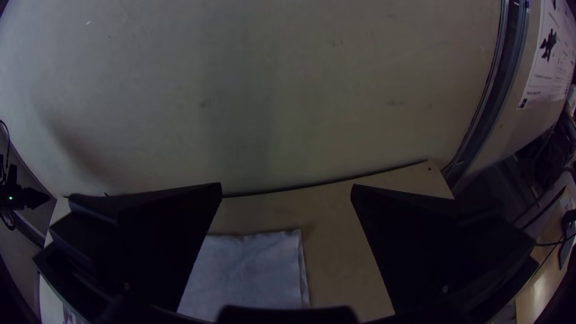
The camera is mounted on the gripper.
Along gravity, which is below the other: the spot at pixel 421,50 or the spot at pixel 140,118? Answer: Of the spot at pixel 421,50 and the spot at pixel 140,118, the spot at pixel 140,118 is lower.
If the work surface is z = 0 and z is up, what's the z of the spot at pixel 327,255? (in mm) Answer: Measured up from the work surface, the spot at pixel 327,255 is at 0 millimeters.
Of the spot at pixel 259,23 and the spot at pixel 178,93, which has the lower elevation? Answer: Of the spot at pixel 259,23 and the spot at pixel 178,93, the spot at pixel 178,93 is lower.
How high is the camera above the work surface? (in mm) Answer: The camera is 311 millimeters above the work surface.
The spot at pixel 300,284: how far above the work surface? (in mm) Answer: Measured up from the work surface, the spot at pixel 300,284 is at 0 millimeters.
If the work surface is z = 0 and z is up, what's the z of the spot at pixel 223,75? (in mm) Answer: Relative to the work surface, the height of the spot at pixel 223,75 is 218 millimeters.
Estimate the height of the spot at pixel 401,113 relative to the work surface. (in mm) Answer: Measured up from the work surface, the spot at pixel 401,113 is at 120 millimeters.
